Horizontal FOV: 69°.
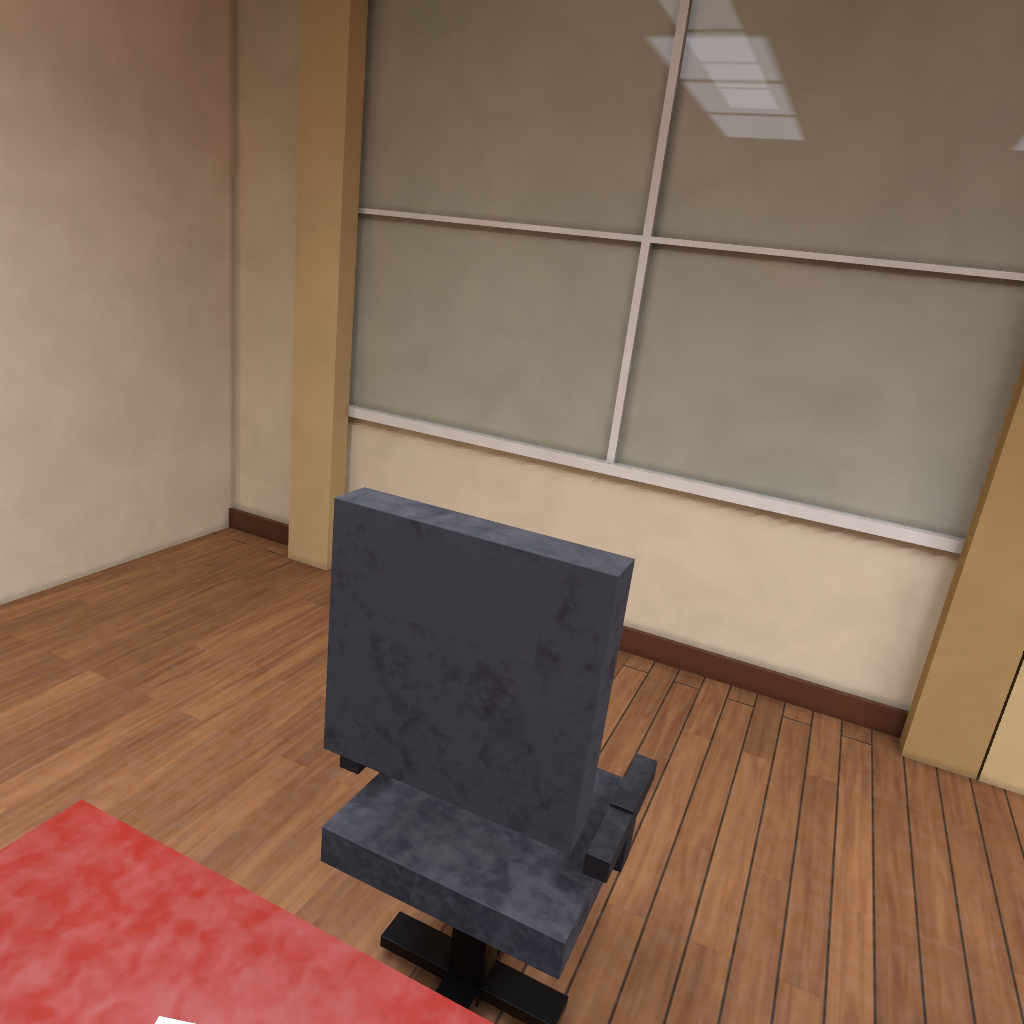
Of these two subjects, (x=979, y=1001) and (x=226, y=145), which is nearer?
(x=979, y=1001)

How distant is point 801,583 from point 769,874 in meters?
1.301

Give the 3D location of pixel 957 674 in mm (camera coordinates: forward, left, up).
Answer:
(2873, -1723, -628)

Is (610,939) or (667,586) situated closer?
(610,939)

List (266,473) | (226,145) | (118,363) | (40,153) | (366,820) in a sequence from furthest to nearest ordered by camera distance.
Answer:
(266,473) > (226,145) > (118,363) > (40,153) > (366,820)

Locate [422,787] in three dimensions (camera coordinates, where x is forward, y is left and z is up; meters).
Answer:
(1.375, 0.166, -0.510)

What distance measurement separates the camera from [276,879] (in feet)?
6.852

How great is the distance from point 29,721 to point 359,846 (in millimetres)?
1758

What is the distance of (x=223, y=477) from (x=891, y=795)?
3.743 meters

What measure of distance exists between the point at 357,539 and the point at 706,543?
236.2 centimetres

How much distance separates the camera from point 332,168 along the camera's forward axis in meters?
3.488

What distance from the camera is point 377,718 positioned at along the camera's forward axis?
1381 mm

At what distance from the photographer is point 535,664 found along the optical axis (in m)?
1.206

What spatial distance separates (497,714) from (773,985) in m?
1.338

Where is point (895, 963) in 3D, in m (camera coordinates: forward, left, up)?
(2.063, -1.065, -1.253)

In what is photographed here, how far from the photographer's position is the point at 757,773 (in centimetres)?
281.1

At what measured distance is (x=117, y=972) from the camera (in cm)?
97.3

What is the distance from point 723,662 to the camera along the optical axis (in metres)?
3.409

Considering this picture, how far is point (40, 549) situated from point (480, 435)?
2119 mm

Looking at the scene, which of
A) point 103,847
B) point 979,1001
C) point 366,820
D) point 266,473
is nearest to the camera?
point 103,847

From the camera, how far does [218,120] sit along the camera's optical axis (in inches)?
149.15

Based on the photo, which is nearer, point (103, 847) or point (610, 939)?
point (103, 847)

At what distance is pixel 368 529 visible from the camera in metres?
1.283
